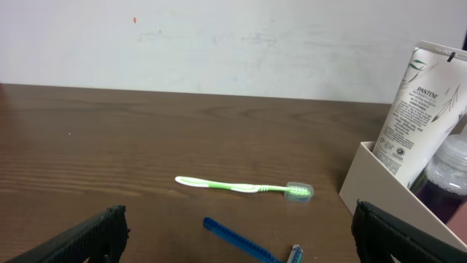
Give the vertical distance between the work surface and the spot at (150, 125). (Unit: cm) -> roughly 0.0 centimetres
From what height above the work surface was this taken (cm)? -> roughly 24.9 centimetres
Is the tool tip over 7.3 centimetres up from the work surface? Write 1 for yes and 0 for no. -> 1
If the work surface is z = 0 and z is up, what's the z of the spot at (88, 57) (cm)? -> roughly 7.9 centimetres
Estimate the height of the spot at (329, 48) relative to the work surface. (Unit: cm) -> roughly 13.3 centimetres
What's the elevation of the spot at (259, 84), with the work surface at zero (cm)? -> roughly 3.3 centimetres
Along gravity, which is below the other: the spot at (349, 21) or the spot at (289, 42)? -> the spot at (289, 42)
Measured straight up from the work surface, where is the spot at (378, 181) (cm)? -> roughly 8.2 centimetres
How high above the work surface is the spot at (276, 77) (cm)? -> roughly 5.4 centimetres
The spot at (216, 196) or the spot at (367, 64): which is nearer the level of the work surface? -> the spot at (216, 196)
